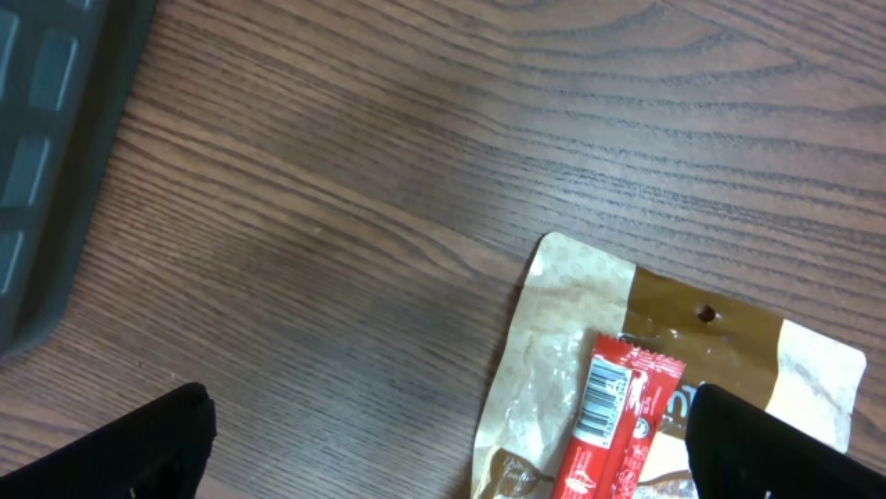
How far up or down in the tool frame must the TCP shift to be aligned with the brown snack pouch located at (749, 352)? down 5.0 centimeters
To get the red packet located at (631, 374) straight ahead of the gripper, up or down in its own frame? down
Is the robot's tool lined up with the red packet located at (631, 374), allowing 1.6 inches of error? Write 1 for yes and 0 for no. 0
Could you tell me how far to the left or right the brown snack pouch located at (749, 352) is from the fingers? right 13.0 centimeters
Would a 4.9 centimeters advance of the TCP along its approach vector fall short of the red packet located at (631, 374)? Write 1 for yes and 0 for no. 1
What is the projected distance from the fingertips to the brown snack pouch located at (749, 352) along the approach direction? approx. 8.1 centimeters
